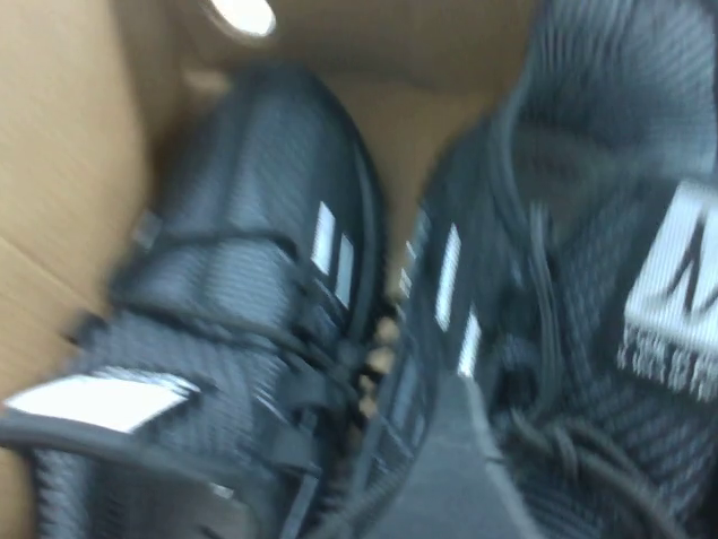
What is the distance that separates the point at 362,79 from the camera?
311mm

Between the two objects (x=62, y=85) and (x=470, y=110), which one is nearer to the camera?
(x=62, y=85)

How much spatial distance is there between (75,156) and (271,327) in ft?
0.32

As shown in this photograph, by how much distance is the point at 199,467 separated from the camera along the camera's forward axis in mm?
177

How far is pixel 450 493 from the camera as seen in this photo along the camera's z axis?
0.07m

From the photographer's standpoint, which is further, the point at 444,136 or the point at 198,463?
the point at 444,136

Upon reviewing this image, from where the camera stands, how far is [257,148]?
0.26 meters

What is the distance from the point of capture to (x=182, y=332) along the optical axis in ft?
0.68

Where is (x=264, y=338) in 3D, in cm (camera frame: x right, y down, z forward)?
(-2.9, 2.1, 20.8)

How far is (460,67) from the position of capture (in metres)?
0.29

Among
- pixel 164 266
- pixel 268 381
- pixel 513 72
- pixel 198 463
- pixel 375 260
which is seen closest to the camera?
pixel 198 463

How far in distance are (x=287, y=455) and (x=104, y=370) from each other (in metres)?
0.06

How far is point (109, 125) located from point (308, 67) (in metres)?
0.10

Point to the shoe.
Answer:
(586, 292)

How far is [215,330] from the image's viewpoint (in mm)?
208

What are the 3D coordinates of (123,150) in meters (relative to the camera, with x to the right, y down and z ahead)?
(-0.092, -0.046, 0.270)

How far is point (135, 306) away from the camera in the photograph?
8.40 inches

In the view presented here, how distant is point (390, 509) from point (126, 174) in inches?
9.32
